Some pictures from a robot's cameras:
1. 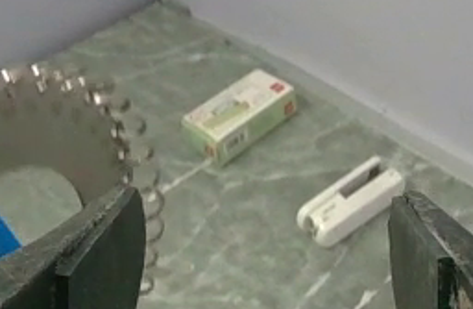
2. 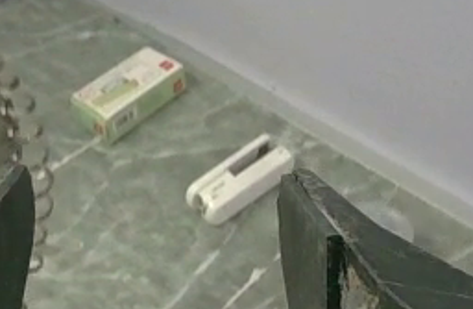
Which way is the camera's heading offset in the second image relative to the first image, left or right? right
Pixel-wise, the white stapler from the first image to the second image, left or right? left
